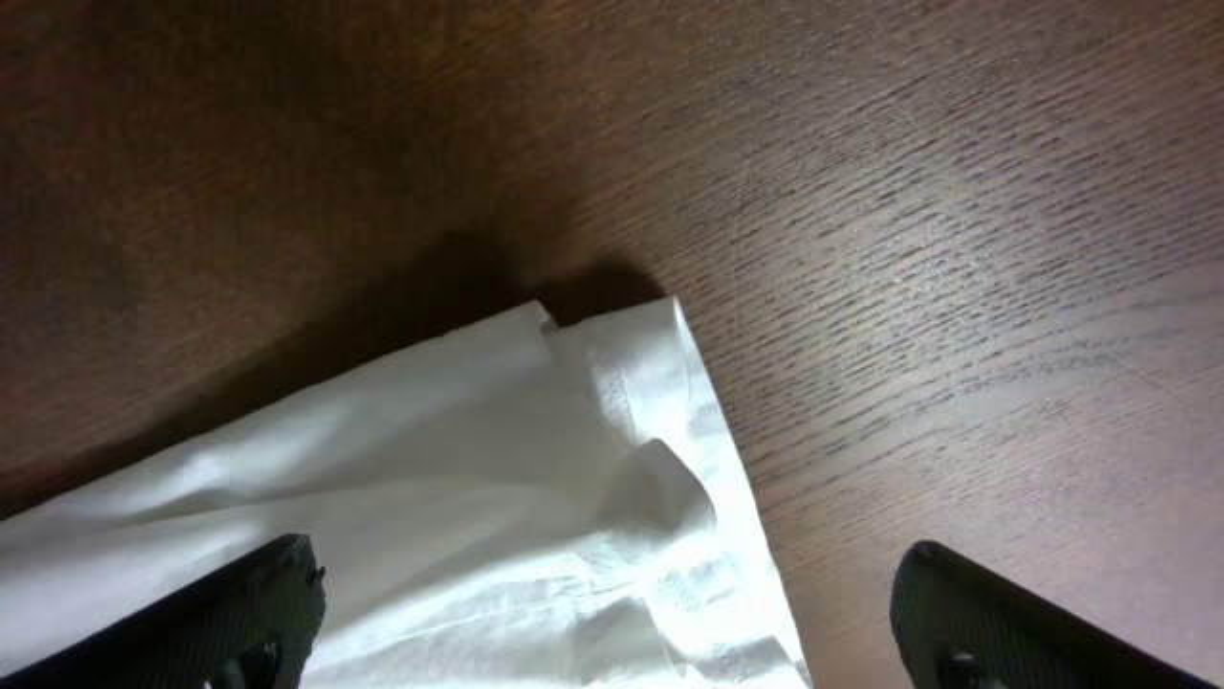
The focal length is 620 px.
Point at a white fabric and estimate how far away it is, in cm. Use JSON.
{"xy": [503, 471], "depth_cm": 14.4}
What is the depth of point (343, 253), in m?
0.122
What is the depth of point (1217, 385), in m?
0.176
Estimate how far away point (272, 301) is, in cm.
12.5
